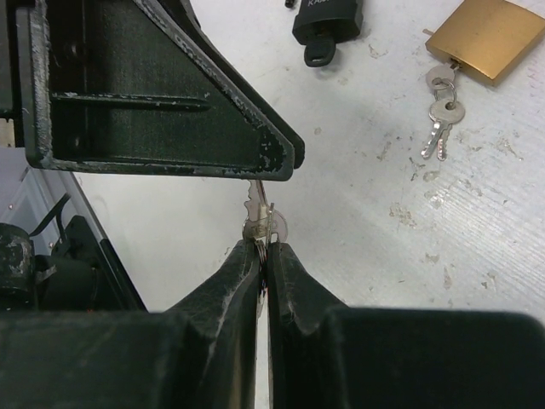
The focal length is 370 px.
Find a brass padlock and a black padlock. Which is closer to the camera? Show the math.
Brass padlock: pixel (492, 30), depth ≈ 23.7 cm
Black padlock: pixel (329, 19), depth ≈ 29.4 cm
Comparison: 23.7 < 29.4
Closer: brass padlock
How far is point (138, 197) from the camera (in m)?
0.425
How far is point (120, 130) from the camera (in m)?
0.131
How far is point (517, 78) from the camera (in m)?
0.235
